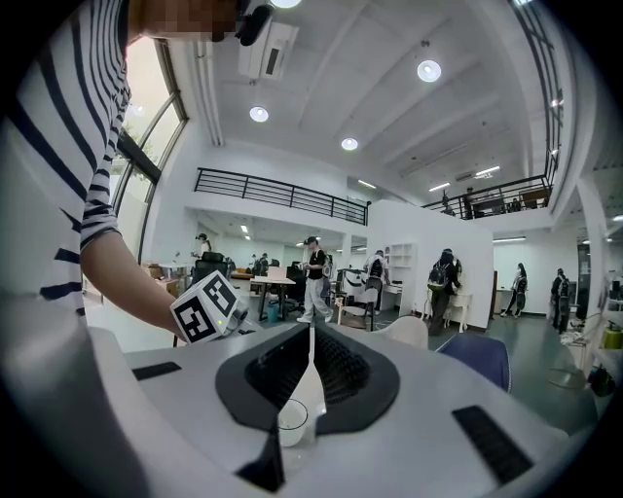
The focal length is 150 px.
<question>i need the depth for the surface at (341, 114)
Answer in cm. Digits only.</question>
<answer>333.0</answer>
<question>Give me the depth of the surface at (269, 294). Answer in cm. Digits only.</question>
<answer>343.4</answer>
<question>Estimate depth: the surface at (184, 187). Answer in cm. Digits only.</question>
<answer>293.2</answer>
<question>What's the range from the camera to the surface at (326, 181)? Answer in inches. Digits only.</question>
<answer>185.2</answer>
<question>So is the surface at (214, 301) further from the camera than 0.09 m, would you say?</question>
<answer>yes</answer>
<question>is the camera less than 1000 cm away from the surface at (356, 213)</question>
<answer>yes</answer>
